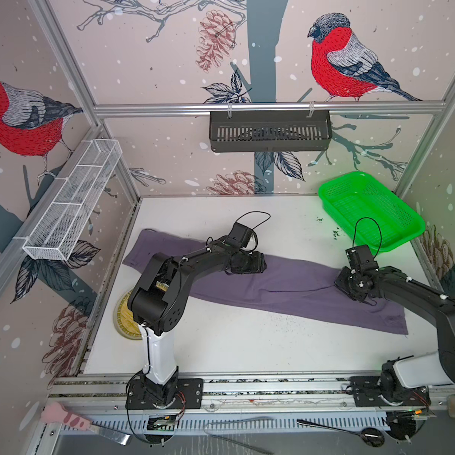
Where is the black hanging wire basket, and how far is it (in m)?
(271, 130), 1.089 m
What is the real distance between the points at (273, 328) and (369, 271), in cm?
36.0
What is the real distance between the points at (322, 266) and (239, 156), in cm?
55.4
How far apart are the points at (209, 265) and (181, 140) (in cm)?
64.6
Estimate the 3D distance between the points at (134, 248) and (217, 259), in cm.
52.1
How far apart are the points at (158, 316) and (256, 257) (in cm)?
42.7
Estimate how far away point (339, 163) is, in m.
1.178
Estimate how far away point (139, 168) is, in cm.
119.6
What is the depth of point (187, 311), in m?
0.907
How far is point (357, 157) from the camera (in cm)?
115.2
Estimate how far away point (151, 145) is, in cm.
111.0
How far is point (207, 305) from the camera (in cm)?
92.3
